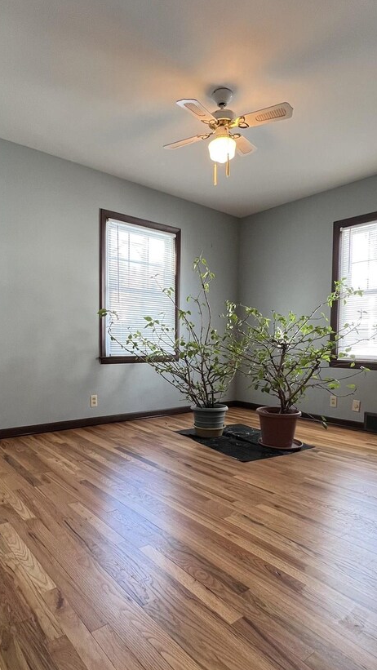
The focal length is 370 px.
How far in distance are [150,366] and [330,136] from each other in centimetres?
270

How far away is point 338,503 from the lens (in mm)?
1940

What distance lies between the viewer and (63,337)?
3.53 metres

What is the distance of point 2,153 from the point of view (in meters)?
3.24

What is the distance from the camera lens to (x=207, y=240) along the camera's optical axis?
490cm

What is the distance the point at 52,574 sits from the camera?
1254mm

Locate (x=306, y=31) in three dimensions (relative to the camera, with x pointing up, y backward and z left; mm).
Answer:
(1598, -2145, -618)

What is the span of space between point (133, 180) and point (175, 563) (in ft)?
12.4

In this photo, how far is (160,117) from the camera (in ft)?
9.51

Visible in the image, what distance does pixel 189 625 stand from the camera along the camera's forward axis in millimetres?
1027

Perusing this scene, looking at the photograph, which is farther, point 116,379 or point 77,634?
point 116,379

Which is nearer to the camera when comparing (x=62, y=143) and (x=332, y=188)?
(x=62, y=143)

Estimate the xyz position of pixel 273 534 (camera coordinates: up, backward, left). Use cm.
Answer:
(-89, -157, -37)

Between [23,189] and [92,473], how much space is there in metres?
2.57

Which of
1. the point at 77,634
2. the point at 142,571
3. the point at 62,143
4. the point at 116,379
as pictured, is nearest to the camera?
the point at 77,634

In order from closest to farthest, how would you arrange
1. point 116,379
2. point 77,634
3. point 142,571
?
point 77,634 < point 142,571 < point 116,379

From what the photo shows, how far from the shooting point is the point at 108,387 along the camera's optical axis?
151 inches

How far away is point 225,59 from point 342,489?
103 inches

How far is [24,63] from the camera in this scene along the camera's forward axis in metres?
2.34

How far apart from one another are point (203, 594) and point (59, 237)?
3.24 meters

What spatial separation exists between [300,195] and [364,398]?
2407mm

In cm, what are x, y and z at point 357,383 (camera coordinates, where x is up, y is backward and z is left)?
(-53, -390, -174)

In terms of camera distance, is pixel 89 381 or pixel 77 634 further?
pixel 89 381
